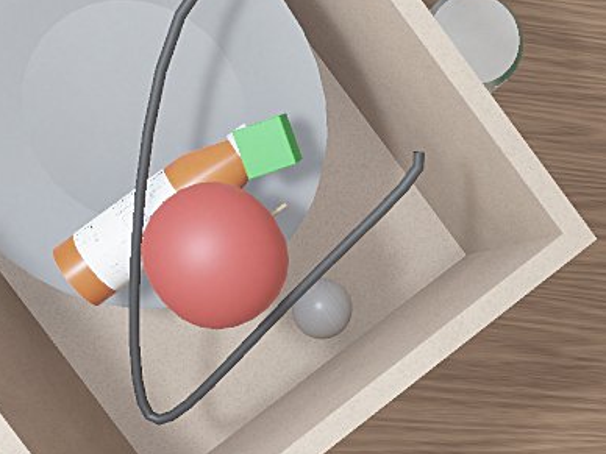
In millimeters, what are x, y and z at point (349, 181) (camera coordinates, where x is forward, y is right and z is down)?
(692, 34, -33)

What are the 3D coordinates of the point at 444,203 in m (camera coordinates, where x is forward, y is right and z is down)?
(0.652, 0.099, -0.016)

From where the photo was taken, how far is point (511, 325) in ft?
2.28

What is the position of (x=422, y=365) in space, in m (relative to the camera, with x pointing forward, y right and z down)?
(0.467, 0.060, 0.070)

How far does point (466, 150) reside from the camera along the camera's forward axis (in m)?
0.53

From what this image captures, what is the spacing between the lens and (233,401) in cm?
67.4

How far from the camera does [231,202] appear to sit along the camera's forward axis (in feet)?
1.63

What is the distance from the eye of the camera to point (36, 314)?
67.1cm

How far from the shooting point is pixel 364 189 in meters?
0.69

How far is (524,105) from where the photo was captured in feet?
2.32

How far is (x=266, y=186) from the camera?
23.13 inches

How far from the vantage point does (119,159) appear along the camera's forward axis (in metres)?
0.60
